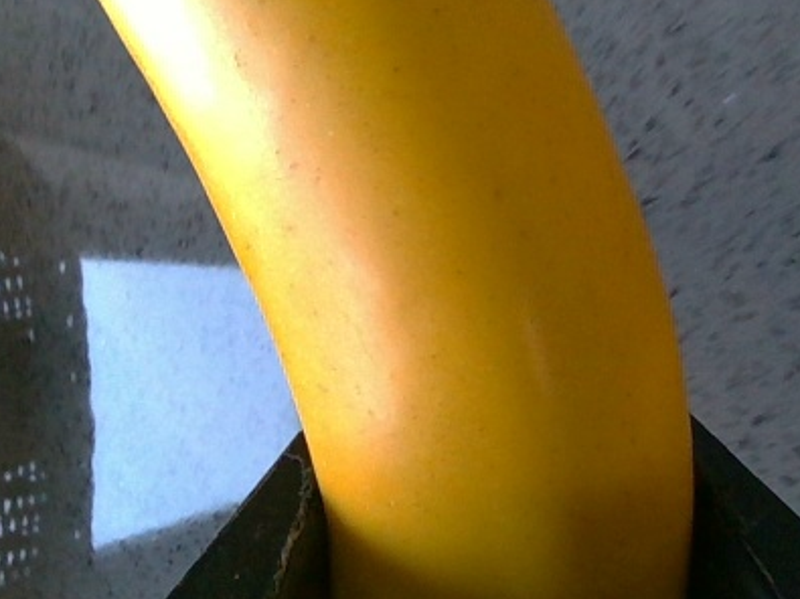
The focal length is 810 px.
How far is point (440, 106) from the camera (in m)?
0.069
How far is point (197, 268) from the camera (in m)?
0.258
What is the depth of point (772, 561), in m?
0.073
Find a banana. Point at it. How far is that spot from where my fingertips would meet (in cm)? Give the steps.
Where the fingertips would meet: at (499, 441), depth: about 10.0 cm
Banana: at (335, 17), depth: about 6.8 cm
Ahead = object depth - fingertip depth = 6.8 - 10.0 = -3.2 cm
Right of the fingertips: about -1.6 cm
Down from the fingertips: about -4.3 cm
Straight-line distance = sqrt(ahead^2 + right^2 + down^2) = sqrt((-3.2)^2 + (-1.6)^2 + (-4.3)^2) = 5.6 cm
